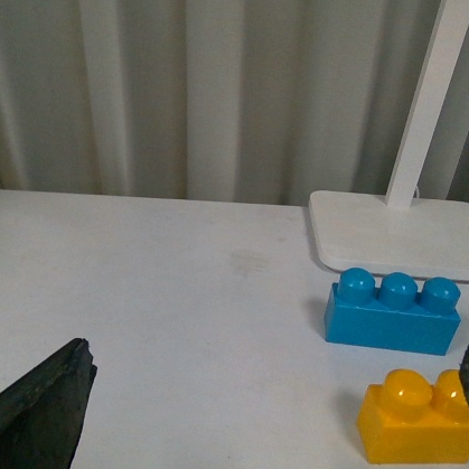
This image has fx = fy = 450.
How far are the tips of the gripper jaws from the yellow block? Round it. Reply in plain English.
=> The straight-line distance between the gripper tips and the yellow block is 8 inches.
